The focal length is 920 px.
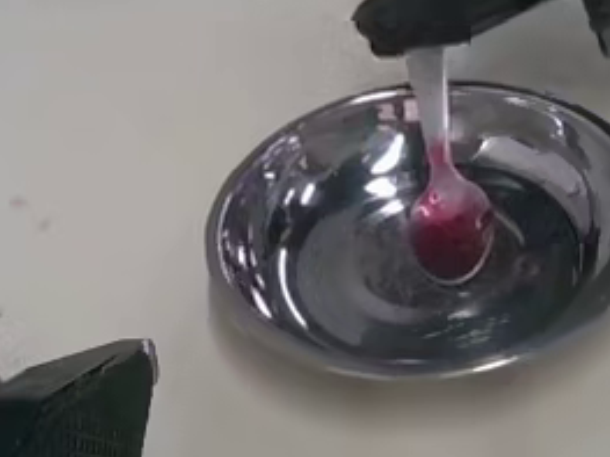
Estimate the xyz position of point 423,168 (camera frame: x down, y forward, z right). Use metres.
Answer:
(-0.021, 0.321, 0.042)

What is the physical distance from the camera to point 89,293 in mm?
322

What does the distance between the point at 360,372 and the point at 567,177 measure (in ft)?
0.344

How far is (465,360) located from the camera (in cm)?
23.7

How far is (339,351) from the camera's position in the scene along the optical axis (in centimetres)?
25.4

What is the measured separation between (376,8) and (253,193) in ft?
0.257

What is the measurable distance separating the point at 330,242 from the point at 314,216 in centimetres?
1.2

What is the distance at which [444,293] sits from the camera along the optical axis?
11.20 inches

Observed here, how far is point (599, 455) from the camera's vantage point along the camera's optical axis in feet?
0.754

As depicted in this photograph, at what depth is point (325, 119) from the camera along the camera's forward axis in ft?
1.063

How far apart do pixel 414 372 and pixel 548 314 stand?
0.051 meters

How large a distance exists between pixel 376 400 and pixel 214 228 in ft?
0.254

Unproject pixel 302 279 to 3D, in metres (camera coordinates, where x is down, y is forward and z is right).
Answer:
(0.017, 0.296, 0.000)

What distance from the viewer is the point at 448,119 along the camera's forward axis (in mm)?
317

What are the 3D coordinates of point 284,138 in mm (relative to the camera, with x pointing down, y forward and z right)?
(-31, 321, -7)

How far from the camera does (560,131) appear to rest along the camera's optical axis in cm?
29.6

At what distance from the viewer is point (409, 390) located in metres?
0.260
